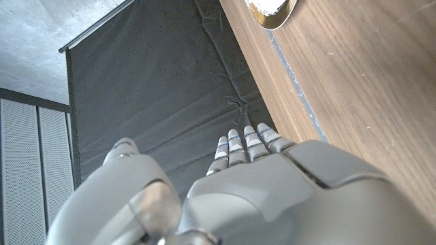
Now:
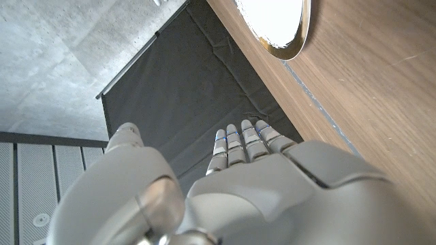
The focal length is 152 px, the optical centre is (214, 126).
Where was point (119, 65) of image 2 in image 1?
[92, 18]
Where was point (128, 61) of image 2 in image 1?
[103, 15]
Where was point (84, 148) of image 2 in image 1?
[41, 109]
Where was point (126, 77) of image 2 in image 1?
[98, 34]
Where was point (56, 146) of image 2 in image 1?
[3, 100]
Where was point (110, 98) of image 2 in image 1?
[76, 54]
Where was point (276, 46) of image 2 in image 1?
[267, 13]
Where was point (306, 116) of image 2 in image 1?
[285, 105]
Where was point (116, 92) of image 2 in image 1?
[84, 49]
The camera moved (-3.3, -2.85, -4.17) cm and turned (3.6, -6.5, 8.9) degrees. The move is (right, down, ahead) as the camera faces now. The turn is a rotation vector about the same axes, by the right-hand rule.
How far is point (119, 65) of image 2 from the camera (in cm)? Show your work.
In image 1: (92, 18)
Lens distortion: small, but non-square pixels can throw off triangulation
Estimated depth ~ 101.9 cm
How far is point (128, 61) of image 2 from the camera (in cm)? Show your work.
In image 1: (103, 15)
Lens distortion: small, but non-square pixels can throw off triangulation
Estimated depth ~ 101.7 cm
